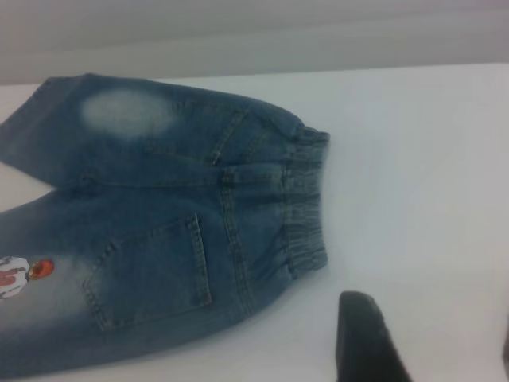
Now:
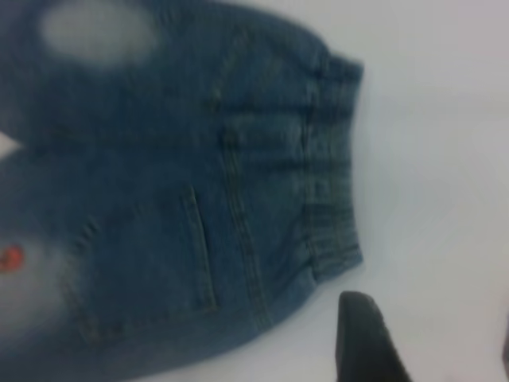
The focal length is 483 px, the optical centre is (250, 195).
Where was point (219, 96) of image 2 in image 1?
[219, 155]
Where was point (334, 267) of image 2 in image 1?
[305, 263]
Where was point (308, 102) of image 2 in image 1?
[288, 157]
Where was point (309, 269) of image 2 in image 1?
[286, 266]
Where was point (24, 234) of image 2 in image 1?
[56, 251]
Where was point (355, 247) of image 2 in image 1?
[323, 249]
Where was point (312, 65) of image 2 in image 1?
[291, 134]
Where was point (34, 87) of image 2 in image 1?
[72, 151]
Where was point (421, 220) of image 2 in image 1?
[375, 237]
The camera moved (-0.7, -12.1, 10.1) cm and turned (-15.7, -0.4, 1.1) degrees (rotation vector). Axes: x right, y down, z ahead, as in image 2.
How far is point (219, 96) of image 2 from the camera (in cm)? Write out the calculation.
Same point in image 1: (219, 155)
Lens distortion: small
Without the rotation = (219, 155) rotated by (15.7, 0.4, -1.1) degrees = (218, 16)
Shift in y = 16 − 96 = -80 px
Pixels from centre = 16 − 195 = -179 px
Depth = (focal length × move down − pixels from centre × move ahead) ÷ shift = (483 × (-12.1) − (-179) × 10.1) ÷ (-80) = (-5844.3 − (-1807.9)) ÷ (-80) = -4036.4 ÷ (-80) = 50.5 cm
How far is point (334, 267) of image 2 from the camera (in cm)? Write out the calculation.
Same point in image 1: (305, 263)
Lens distortion: small
Without the rotation = (305, 263) rotated by (15.7, 0.4, -1.1) degrees = (308, 129)
Shift in y = 129 − 267 = -138 px
Pixels from centre = 129 − 195 = -66 px
Depth = (focal length × move down − pixels from centre × move ahead) ÷ shift = (483 × (-12.1) − (-66) × 10.1) ÷ (-138) = (-5844.3 − (-666.6)) ÷ (-138) = -5177.7 ÷ (-138) = 37.5 cm
